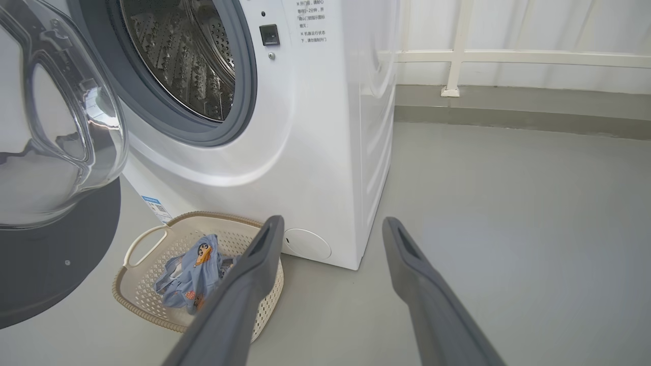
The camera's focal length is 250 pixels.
[INFO] the white railing near (509,56) to the spot at pixel (317,120) dist (cm): 93.5
[INFO] the spot at pixel (317,120) range from camera (cm): 33.3
[INFO] distance from camera to the spot at pixel (187,116) (cm): 48.9
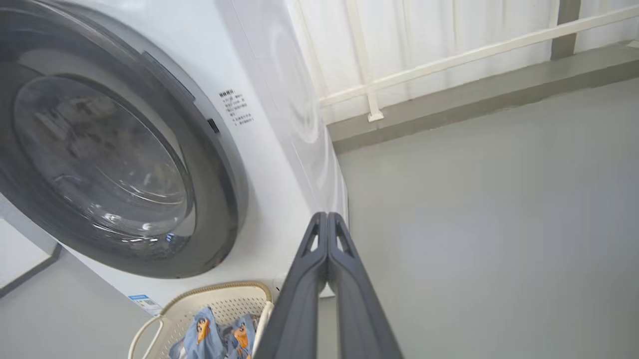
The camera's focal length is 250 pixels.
[INFO] the white railing near (449,55) to the spot at pixel (335,142) dist (cm): 60.7
[INFO] the spot at pixel (97,293) range from camera (cm): 89.8
[INFO] distance from camera to the white railing near (449,55) (cm): 104.9
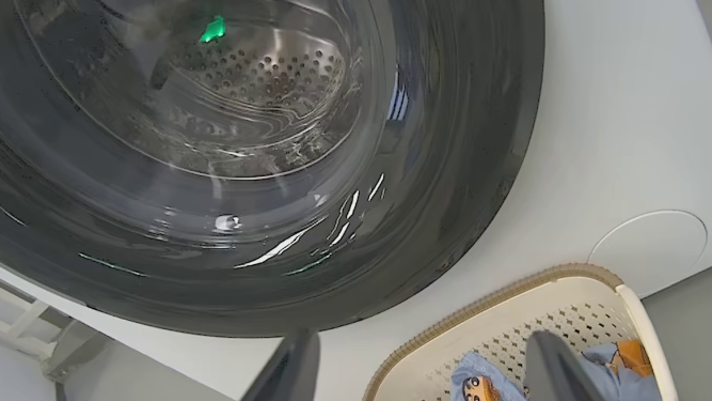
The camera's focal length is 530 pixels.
[INFO] the spot at pixel (495,27) to the door near (472,88) dist (cm): 3.6
[INFO] the door near (472,88) range from camera (cm): 32.3
[INFO] distance from camera to the spot at pixel (488,348) (cm): 50.5
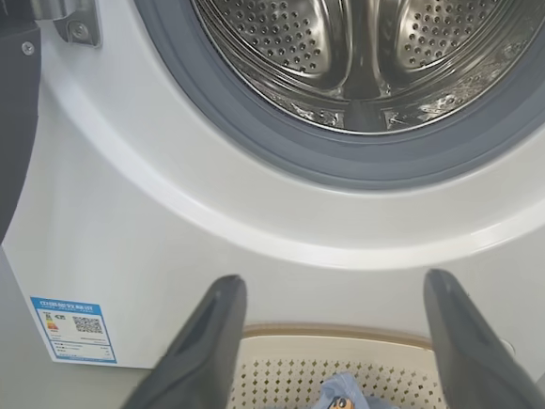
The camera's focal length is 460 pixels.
[INFO] the spot at pixel (507,151) to the spot at pixel (85,73) dist (cm): 31.4
[INFO] the spot at pixel (220,186) range from camera (cm): 38.9
[INFO] distance from camera to the spot at pixel (7,318) (cm): 59.5
